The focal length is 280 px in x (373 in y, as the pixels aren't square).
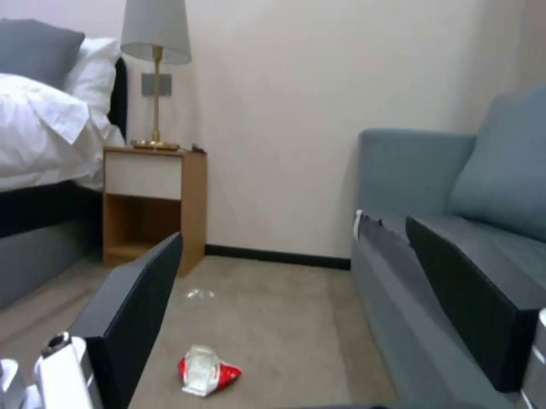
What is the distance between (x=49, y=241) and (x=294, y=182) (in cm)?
110.5

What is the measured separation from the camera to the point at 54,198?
1.116m

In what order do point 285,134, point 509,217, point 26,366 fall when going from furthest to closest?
point 285,134, point 509,217, point 26,366

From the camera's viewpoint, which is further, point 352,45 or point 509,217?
point 352,45

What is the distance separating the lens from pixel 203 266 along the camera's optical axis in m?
1.420

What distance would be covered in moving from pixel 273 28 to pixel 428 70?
2.648 ft

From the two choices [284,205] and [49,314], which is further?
[284,205]

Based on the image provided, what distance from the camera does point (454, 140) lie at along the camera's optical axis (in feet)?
4.108

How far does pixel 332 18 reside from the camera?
4.679 ft

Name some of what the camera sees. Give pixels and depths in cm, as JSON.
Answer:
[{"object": "packet", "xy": [207, 370], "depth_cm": 68.9}]

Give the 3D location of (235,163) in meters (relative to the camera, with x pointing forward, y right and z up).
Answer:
(1.537, -0.201, 0.156)

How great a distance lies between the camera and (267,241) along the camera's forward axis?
1.552 m

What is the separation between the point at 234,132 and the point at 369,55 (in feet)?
2.502

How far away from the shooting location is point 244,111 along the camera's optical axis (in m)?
1.513

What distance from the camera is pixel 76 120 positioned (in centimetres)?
102.0

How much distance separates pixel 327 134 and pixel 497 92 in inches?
33.35

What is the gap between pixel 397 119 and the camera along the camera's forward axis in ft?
4.711

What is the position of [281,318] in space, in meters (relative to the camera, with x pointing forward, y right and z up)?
(1.017, 0.034, -0.318)
